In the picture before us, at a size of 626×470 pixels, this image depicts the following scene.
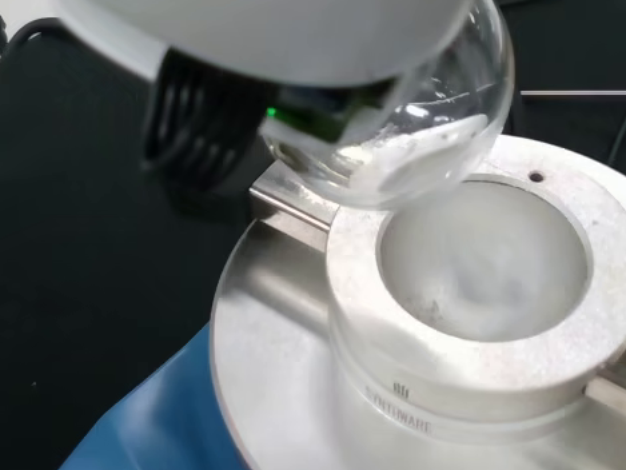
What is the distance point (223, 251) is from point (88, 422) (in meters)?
0.09

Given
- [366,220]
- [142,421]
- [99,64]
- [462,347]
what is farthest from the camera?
[99,64]

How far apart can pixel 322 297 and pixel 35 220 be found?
0.20 m

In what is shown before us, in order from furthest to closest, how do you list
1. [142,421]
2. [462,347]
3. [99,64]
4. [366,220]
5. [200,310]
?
[99,64] → [200,310] → [142,421] → [366,220] → [462,347]

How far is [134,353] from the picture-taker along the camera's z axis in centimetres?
33.0

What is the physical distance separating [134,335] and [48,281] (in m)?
0.05

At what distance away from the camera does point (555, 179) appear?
0.22 m

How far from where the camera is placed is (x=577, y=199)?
0.21 m

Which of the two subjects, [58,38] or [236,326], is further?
[58,38]

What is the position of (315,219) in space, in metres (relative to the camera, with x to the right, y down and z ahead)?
(0.001, -0.004, 0.221)

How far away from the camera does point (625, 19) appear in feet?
1.46

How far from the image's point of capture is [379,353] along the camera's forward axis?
0.616ft

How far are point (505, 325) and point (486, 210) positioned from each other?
1.33 inches

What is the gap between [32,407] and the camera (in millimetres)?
318

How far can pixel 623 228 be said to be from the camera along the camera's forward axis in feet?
0.67

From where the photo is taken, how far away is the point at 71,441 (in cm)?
30.7

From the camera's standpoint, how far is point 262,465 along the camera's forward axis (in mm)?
198

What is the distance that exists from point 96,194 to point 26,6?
108.1cm

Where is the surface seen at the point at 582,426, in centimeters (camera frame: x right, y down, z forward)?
(6.5, 4.6, 19.6)

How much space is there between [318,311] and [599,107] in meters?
0.24

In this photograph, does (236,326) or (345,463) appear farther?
(236,326)

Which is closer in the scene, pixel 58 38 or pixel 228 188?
pixel 228 188

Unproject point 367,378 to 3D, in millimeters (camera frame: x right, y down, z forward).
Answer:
(14, 36, 201)
